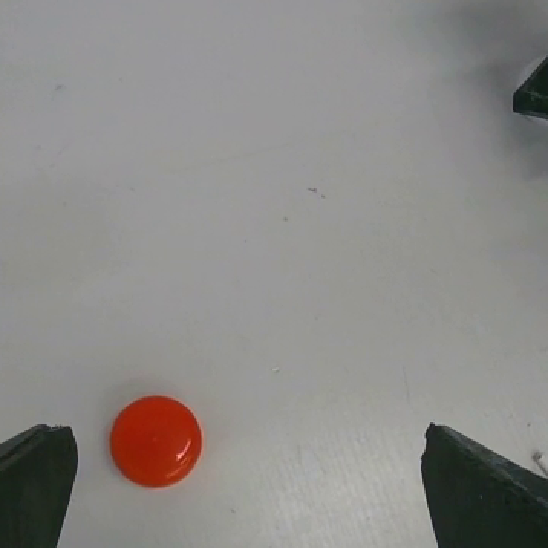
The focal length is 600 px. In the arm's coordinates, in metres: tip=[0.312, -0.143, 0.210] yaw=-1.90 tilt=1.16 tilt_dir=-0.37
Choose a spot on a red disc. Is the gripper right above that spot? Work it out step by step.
Red disc: at (156, 435)
Going straight down, the gripper lands at: (209, 491)
Offset right in the picture ≈ -0.031 m
Offset up in the picture ≈ 0.028 m
Picture right, in the arm's axes = (cos(yaw), sin(yaw)) = (cos(-1.90), sin(-1.90)) = (-0.323, -0.946)
Picture up, in the arm's axes = (-sin(yaw), cos(yaw)) = (0.946, -0.323)
Move = offset right × picture right + offset up × picture up = -0.031 × (-0.323, -0.946) + 0.028 × (0.946, -0.323) = (0.037, 0.020) m
Goal = tip + move = (0.312, -0.143) + (0.037, 0.020) = (0.349, -0.123) m
Distance to move = √(0.037² + 0.020²) = 0.042 m
Lined up (within 0.02 m)? 0.042 ≥ 0.02, so no
